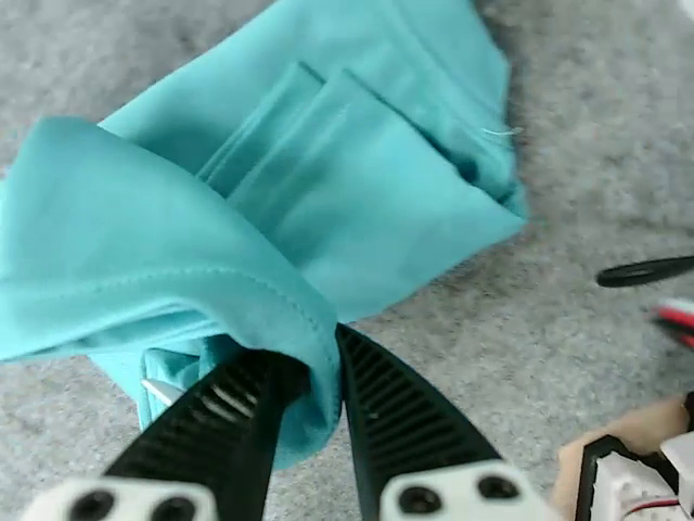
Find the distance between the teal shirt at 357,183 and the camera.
7.4 in.
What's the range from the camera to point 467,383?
9.1 in.
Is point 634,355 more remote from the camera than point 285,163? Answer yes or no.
Yes.
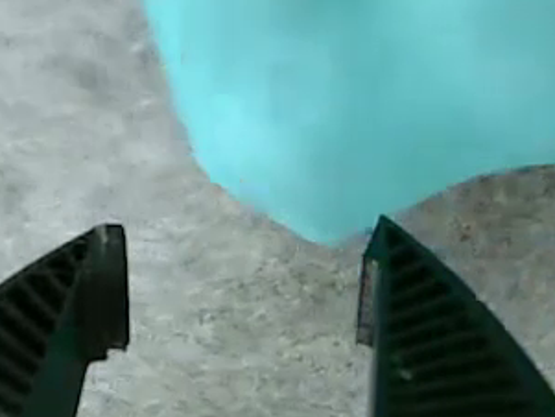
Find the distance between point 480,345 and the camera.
4.2 in.
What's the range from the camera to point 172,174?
7.4 in.
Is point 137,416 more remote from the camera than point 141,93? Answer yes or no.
Yes.
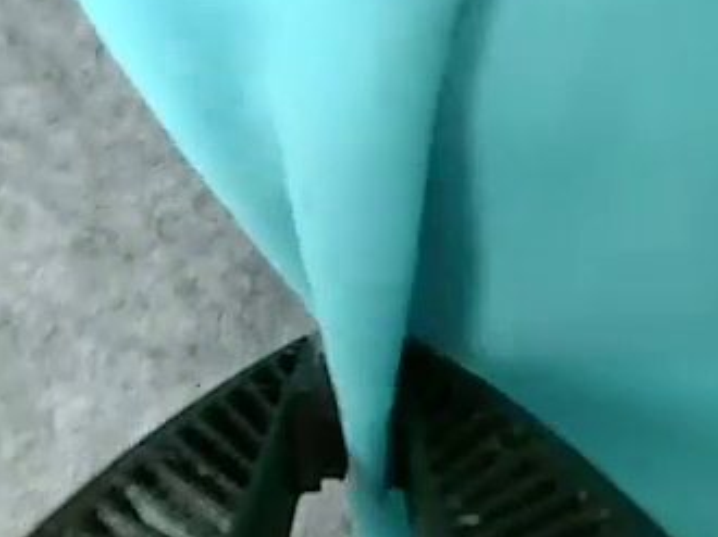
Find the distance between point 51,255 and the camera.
5.8 in.
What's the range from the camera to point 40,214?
5.7 in.
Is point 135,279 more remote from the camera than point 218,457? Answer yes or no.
Yes.
